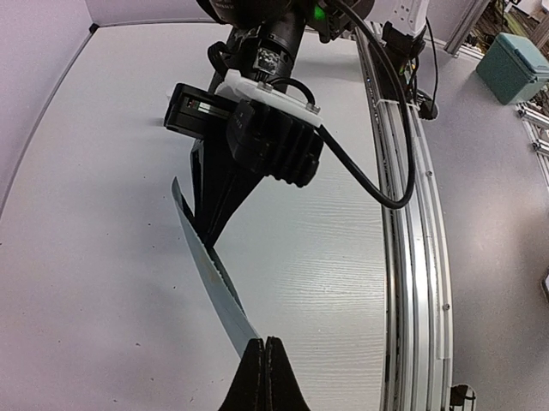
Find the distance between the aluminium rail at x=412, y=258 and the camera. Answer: Around 42.4 cm.
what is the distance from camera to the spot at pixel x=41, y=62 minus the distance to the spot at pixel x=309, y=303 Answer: About 8.1 cm further away.
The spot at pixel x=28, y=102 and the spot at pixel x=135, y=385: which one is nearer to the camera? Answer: The spot at pixel x=135, y=385 is nearer the lens.
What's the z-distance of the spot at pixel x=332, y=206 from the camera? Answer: 45.9 cm, roughly.
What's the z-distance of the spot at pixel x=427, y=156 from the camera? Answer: Its depth is about 50.4 cm.
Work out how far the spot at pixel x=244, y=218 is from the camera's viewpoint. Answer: Approximately 44.1 cm.
